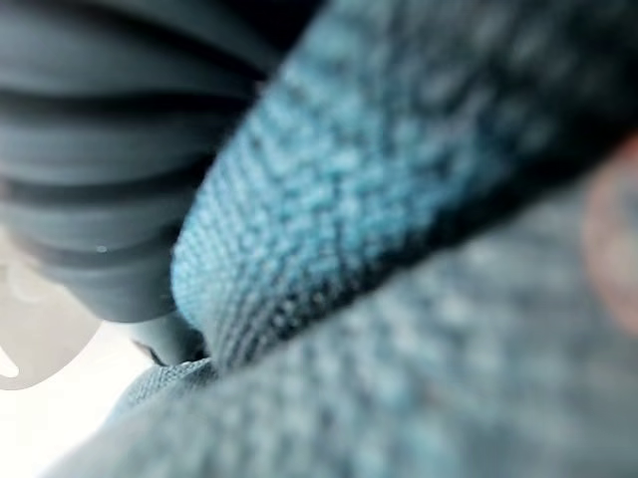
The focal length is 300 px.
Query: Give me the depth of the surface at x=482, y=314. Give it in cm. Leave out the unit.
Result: 3.6
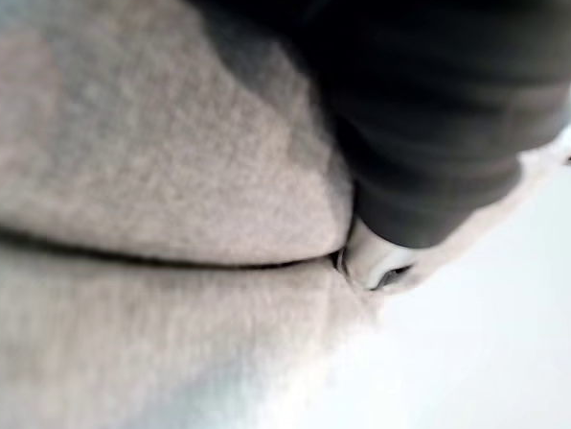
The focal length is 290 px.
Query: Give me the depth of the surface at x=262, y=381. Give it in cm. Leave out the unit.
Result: 7.6
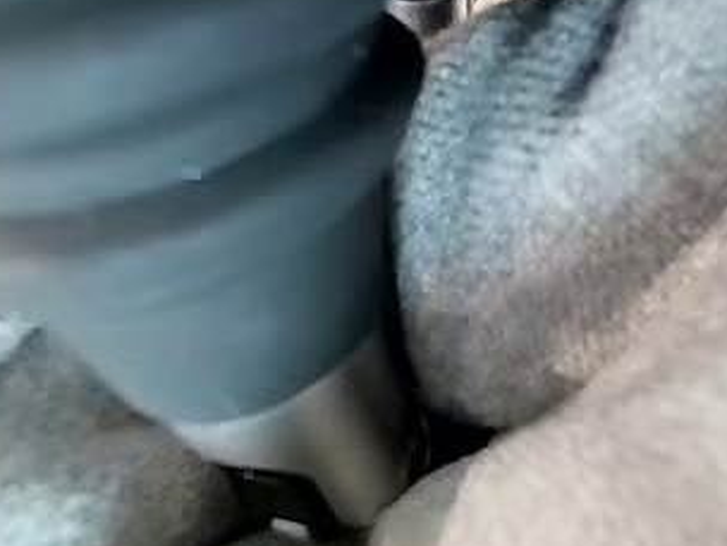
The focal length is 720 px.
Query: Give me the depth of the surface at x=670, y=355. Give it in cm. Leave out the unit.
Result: 5.6
